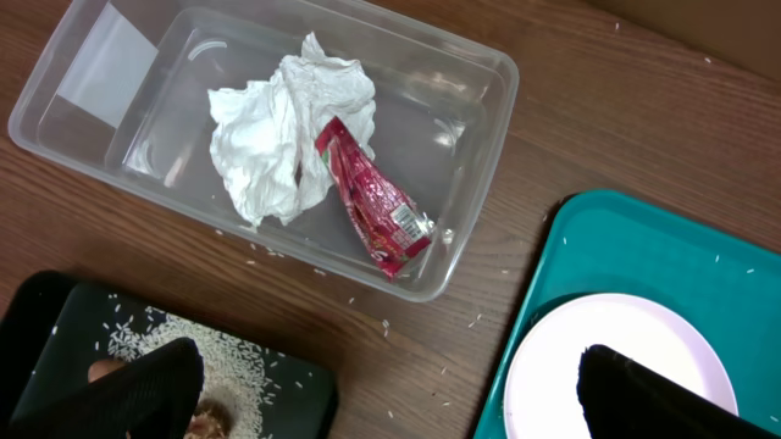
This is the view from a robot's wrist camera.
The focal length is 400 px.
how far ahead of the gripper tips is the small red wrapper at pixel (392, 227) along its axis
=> 0.235 m
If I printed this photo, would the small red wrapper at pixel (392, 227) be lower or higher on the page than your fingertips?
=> higher
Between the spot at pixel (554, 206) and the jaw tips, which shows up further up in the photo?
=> the spot at pixel (554, 206)
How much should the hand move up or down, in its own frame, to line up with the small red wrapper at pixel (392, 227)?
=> 0.084 m down
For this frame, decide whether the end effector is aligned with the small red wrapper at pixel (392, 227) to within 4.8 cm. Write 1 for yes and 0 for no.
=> 0
